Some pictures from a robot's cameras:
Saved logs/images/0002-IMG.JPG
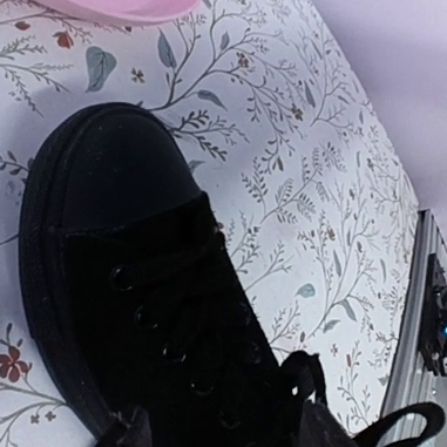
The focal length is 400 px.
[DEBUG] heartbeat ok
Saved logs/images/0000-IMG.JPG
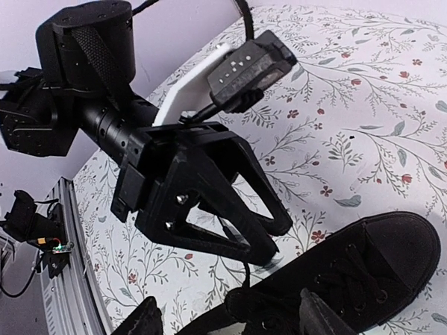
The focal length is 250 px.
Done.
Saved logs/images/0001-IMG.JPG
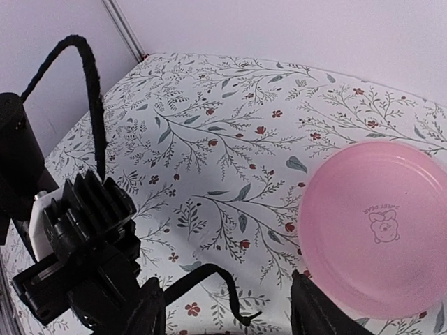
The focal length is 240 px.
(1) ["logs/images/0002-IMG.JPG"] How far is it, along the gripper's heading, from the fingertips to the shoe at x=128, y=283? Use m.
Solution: Approx. 0.048 metres.
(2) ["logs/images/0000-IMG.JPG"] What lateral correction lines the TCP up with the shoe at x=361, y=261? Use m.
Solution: Right: 0.096 metres.
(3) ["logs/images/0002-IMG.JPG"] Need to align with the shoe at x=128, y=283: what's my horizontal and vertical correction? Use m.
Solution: Left: 0.033 metres and up: 0.010 metres.
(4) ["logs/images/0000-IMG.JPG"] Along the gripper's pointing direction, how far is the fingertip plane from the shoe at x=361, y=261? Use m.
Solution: Approx. 0.056 metres.
